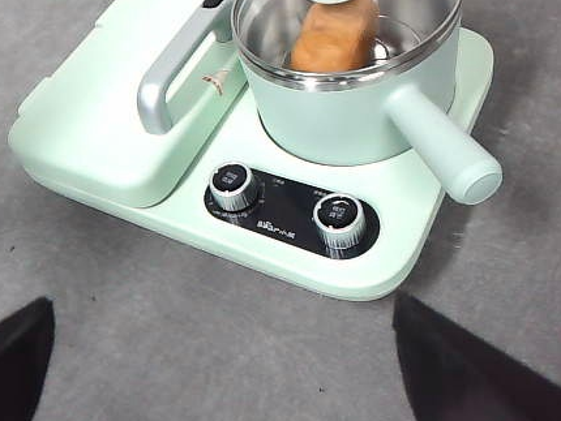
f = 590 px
1. The handle @ (441, 153) doesn't move. Which way, right or left, does the dials @ (232, 185) need to travel in the image to reach it? Format: JSON
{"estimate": "right"}
2. Would the grill cover @ (110, 111) be too far away for the gripper fingertips to reach if they can move at most 20 cm in a straight line? Format: JSON
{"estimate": true}
3. Imagine sliding the dials @ (232, 185) to where the small steamer @ (324, 125) is: how far left/right, up/down and forward/back does it go, by the camera's axes? Report lengths in cm. Use signs: + is left and down and forward. Format: JSON
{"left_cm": -6.1, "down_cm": -4.1, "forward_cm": -2.5}
